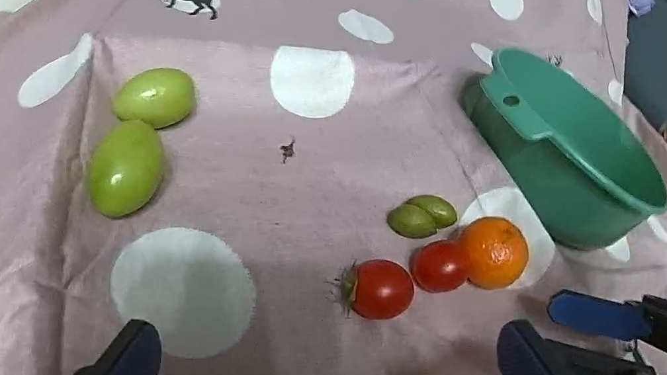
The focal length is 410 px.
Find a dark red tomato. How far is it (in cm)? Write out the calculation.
Location: (441, 264)
Endpoints: (432, 242), (448, 291)
Size in the image = √((448 − 432)² + (291 − 242)²) = 52 px
True size ≈ 2.8 cm
Depth = focal length × true size ÷ size in the image = 410 × 2.8 ÷ 52 = 22.1 cm
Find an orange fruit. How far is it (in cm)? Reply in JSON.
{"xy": [497, 249], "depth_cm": 21.5}
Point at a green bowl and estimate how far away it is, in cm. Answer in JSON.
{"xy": [585, 174], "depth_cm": 23.4}
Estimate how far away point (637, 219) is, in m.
0.245
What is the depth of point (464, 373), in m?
0.186
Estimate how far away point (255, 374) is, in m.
0.158
